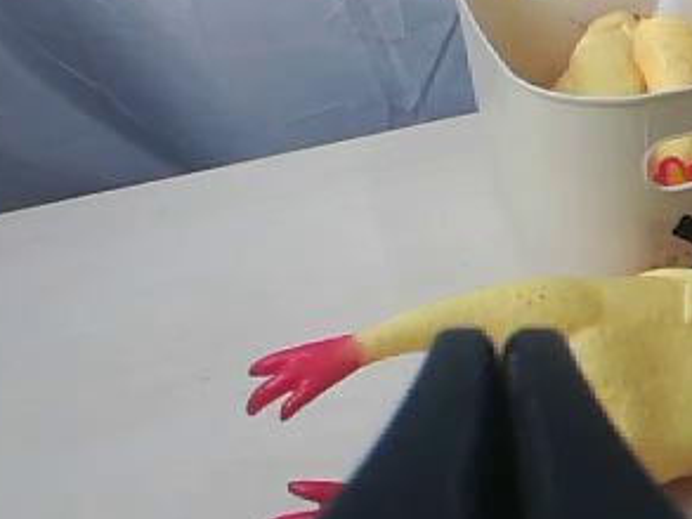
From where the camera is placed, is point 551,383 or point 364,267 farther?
point 364,267

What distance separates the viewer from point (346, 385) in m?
0.583

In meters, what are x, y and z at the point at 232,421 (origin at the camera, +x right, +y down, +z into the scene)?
(-0.052, 0.075, 0.578)

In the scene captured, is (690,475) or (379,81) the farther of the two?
(379,81)

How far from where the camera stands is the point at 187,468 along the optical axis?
559 mm

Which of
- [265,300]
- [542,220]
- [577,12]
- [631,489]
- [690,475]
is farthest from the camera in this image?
[577,12]

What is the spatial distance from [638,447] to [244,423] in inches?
7.86

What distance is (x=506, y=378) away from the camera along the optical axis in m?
0.104

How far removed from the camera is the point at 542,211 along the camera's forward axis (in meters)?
0.548

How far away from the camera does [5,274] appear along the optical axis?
721 millimetres

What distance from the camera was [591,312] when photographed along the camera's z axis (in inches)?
18.46

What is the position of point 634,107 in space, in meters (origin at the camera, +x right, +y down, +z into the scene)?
(0.119, -0.062, 0.470)

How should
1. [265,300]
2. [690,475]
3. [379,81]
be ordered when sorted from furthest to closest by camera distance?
[379,81] → [265,300] → [690,475]

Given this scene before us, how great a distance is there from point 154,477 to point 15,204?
594 mm

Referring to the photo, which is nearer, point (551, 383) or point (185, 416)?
point (551, 383)

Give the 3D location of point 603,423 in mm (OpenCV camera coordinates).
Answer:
(21, 13, 95)

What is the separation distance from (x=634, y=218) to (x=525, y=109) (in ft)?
0.225

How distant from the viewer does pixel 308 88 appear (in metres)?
0.945

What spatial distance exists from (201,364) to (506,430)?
1.736 feet

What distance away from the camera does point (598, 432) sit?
0.094 m

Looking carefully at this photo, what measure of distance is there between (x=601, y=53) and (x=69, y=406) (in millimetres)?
332

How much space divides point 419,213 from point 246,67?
0.975 ft

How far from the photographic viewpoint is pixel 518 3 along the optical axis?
69.1 centimetres
